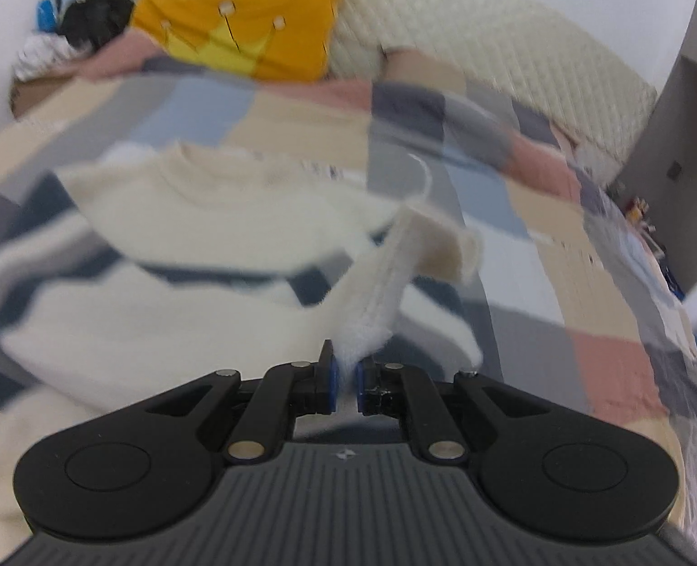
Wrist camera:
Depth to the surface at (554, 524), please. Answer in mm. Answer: around 35 mm
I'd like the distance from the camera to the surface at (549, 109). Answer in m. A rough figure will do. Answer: around 0.86 m
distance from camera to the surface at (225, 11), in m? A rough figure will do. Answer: around 0.65 m
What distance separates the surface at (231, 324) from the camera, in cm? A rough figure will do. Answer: around 25 cm
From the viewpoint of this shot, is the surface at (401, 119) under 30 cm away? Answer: no
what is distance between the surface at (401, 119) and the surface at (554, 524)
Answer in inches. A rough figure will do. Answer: around 29 in
